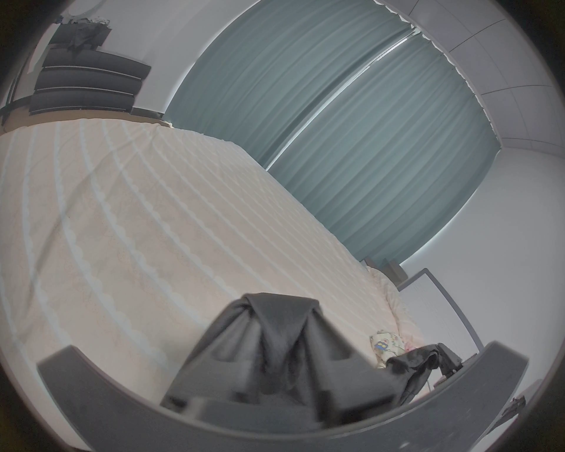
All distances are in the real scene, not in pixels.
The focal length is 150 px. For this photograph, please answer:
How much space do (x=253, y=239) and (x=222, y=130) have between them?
58.65 inches

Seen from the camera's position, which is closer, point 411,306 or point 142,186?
point 142,186

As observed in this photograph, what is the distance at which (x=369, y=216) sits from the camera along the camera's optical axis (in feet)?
4.503

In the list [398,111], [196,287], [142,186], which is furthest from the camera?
[398,111]

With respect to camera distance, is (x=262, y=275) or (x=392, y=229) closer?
(x=262, y=275)

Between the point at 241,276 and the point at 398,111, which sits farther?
the point at 398,111

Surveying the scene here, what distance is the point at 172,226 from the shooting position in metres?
0.254

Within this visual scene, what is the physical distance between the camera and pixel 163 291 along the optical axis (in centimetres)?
17.2

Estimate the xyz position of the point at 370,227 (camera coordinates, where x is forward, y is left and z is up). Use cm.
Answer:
(141.2, -90.1, -2.0)

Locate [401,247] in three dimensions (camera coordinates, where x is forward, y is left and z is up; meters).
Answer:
(1.429, -1.338, -0.242)

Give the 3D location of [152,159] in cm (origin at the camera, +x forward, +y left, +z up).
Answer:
(31.8, 35.0, 18.1)

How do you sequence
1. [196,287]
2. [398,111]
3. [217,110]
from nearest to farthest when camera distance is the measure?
[196,287]
[398,111]
[217,110]

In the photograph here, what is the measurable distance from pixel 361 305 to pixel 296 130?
54.48 inches

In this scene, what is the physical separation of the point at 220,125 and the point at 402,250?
2.396 meters

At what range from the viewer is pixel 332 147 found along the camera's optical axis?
1227 mm

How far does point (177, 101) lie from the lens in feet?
4.271

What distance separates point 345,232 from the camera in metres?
1.481

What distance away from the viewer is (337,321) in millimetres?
405

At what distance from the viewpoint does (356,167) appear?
1.243 metres

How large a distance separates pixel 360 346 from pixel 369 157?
55.02 inches

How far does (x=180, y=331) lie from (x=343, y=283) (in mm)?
653

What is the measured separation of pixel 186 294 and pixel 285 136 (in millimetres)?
1413

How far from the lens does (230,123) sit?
1321mm
